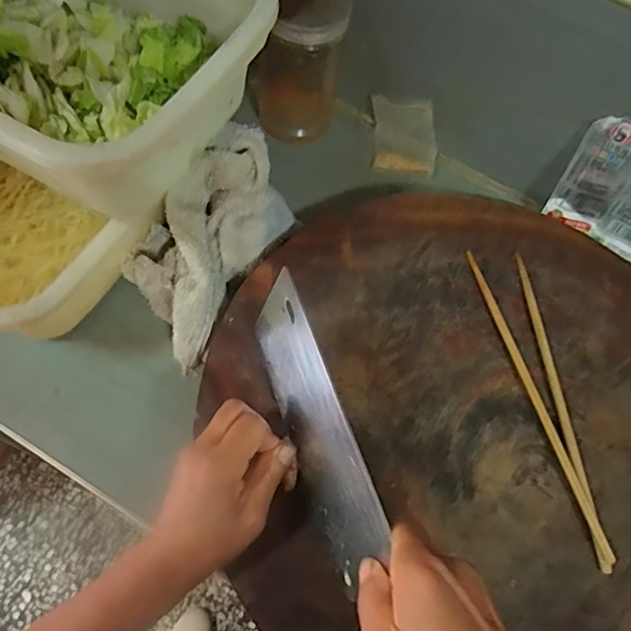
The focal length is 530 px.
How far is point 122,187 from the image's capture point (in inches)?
13.76

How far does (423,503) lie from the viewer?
1.324 ft

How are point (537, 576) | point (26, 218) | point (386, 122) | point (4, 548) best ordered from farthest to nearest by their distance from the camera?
1. point (4, 548)
2. point (386, 122)
3. point (26, 218)
4. point (537, 576)

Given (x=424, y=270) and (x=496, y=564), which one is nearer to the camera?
(x=496, y=564)

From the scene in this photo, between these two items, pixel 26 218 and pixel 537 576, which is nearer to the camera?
pixel 537 576

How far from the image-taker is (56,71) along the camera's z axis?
393mm

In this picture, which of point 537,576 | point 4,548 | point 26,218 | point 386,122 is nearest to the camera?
point 537,576

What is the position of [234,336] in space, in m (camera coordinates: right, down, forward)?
(-0.069, 0.018, 0.443)

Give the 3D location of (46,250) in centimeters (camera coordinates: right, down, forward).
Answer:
(-23.1, -5.6, 44.7)

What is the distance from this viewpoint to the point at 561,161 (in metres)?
0.52

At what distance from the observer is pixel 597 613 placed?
0.38 metres

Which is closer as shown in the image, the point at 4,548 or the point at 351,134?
the point at 351,134

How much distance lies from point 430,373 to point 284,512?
16.9 cm

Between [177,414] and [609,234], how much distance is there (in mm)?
451

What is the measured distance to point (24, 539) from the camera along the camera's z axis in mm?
1064

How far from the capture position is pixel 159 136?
32.1 centimetres

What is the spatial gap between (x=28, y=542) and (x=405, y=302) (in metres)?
1.02

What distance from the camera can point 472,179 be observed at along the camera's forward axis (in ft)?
1.96

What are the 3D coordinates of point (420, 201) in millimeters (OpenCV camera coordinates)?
(101, -109, 516)

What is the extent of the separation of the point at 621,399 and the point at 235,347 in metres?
0.33

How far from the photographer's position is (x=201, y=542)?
1.071 feet

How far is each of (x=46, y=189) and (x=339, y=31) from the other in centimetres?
29.6
